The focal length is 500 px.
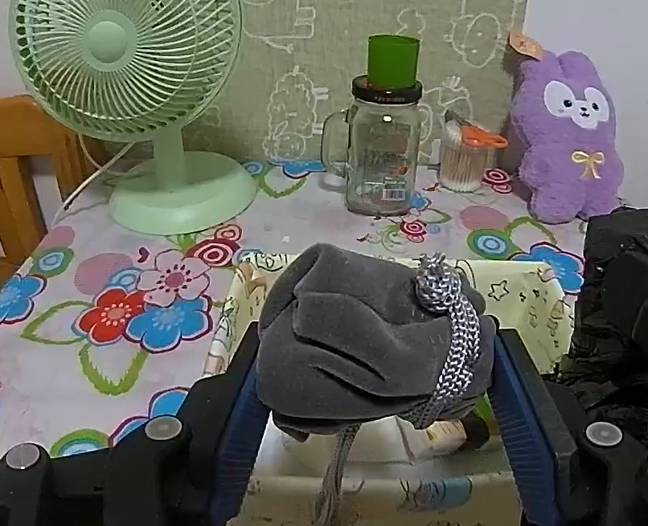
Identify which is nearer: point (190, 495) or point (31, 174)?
point (190, 495)

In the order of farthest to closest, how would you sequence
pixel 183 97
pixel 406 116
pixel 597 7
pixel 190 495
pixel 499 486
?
pixel 597 7 > pixel 406 116 > pixel 183 97 > pixel 499 486 > pixel 190 495

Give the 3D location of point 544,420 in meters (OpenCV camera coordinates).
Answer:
(0.037, 0.028, 0.076)

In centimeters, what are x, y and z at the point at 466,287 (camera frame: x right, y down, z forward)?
(3.3, 0.6, 11.1)

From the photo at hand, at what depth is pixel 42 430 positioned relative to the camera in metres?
0.294

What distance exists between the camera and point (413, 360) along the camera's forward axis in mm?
99

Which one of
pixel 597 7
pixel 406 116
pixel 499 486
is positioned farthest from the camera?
pixel 597 7

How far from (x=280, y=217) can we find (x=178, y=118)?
160mm

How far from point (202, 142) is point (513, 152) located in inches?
16.33

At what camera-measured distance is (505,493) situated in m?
0.177

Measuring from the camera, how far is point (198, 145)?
2.102 feet

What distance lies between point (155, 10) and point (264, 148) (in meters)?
0.317

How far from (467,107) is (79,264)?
49.9 centimetres

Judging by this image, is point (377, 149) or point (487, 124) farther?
point (487, 124)

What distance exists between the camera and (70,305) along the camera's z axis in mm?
401

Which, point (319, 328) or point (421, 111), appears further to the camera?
point (421, 111)

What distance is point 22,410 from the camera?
0.305 metres

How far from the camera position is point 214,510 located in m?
0.069

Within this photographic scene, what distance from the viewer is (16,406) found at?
30.6cm

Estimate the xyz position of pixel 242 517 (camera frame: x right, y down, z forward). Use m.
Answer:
(-0.036, 0.107, 0.186)

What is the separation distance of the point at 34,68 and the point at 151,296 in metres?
0.233

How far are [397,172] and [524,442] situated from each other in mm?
436

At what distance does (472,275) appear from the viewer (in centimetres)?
29.5
